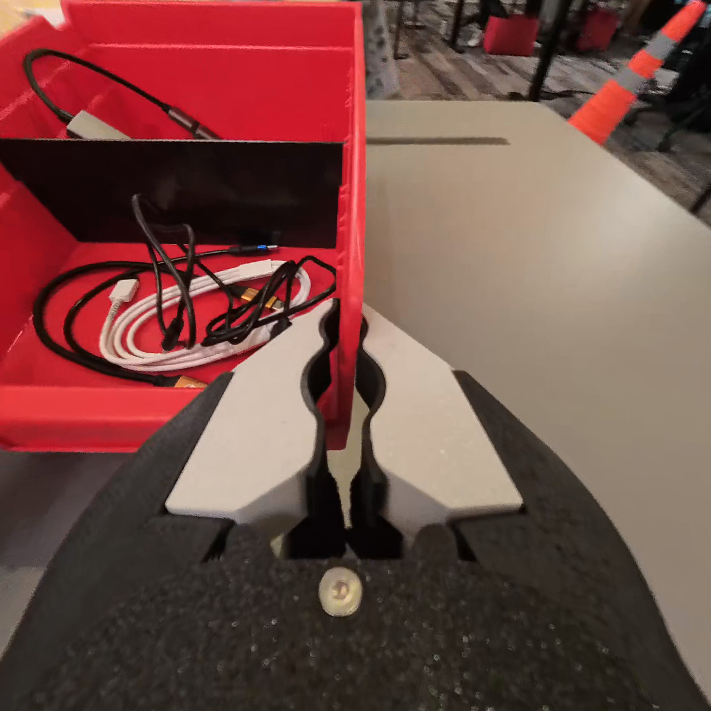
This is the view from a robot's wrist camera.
The surface at [311, 126] from the grey table at [525, 280], distance, in m? Use a full sentence. -> distance from the surface at [311, 126] to the grey table at [525, 280] is roughly 0.229 meters
Given 0.46 meters, is the grey table at [525, 280] nearer the camera than that? Reply YES or NO. -> YES.
Determine whether the surface at [166, 660] is positioned at a distance of less than 0.03 meters from the camera. Reply YES or NO. -> NO.
What is the true 3D distance from the surface at [166, 660] to the surface at [149, 512], in m? Use a full sentence. -> Going straight from the surface at [166, 660] to the surface at [149, 512] covers 0.025 meters.
What's the camera's distance to the surface at [311, 126], in m? Use a full sentence. -> The z-distance from the camera to the surface at [311, 126] is 0.303 meters.
what depth is the surface at [658, 38] at
Report lengths in m. Use a full sentence. -> Relative to the camera, the surface at [658, 38] sits at a depth of 1.363 meters.
What's the depth of the surface at [149, 512] in this frame, in m? Use a full sentence. -> Measured from the camera, the surface at [149, 512] is 0.064 meters away.
The surface at [309, 668] or the surface at [583, 83], which one's closer? Use a full sentence. -> Of the surface at [583, 83] and the surface at [309, 668], the lower depth value goes to the surface at [309, 668].
